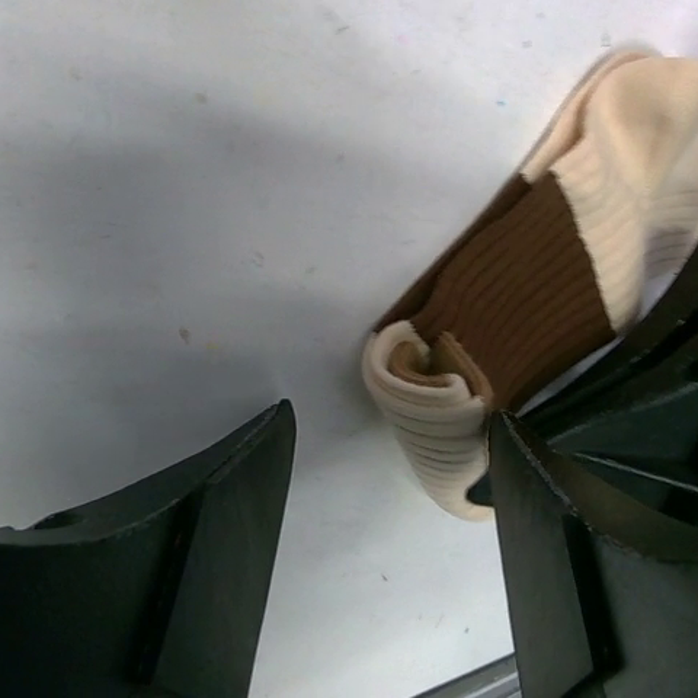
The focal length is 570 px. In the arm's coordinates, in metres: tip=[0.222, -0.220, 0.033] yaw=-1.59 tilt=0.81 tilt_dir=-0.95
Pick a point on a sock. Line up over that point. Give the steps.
Sock: at (646, 160)
Going straight down, the gripper lands at: (343, 387)
Error right in the image ≈ 0.111 m
Error up in the image ≈ 0.058 m
Image right, in the arm's axes = (cos(yaw), sin(yaw)) = (cos(-1.59), sin(-1.59)) = (-0.019, -1.000)
Image up, in the arm's axes = (-sin(yaw), cos(yaw)) = (1.000, -0.019)
Move = error right · image right + error up · image up = 0.111 · (-0.019, -1.000) + 0.058 · (1.000, -0.019) = (0.056, -0.112) m
Goal = tip + move = (0.222, -0.220) + (0.056, -0.112) = (0.278, -0.332) m
Length of the move = √(0.056² + (-0.112)²) = 0.125 m
Lined up before moving (within 0.02 m)? 0.125 ≥ 0.02, so no
